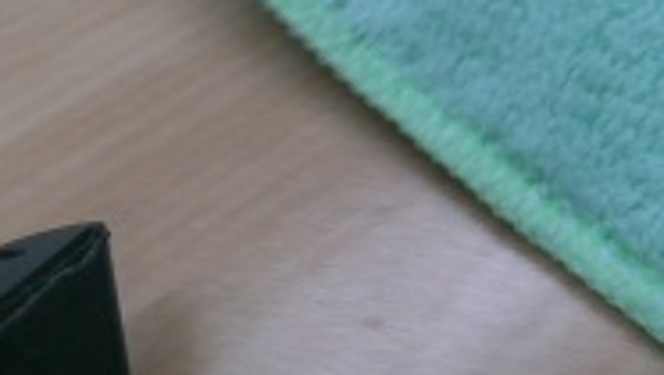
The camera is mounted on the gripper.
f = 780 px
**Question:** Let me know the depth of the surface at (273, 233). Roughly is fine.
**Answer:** 107 millimeters.

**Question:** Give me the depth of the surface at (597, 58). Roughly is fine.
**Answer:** 96 millimeters.

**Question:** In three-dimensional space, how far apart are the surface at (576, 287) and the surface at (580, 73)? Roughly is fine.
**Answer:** 27 millimeters.

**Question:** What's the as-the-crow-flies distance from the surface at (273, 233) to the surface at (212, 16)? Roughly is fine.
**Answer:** 38 millimeters.

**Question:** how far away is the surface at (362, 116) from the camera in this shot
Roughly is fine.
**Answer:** 107 millimeters.

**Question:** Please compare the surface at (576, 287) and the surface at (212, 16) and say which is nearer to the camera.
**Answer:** The surface at (576, 287).

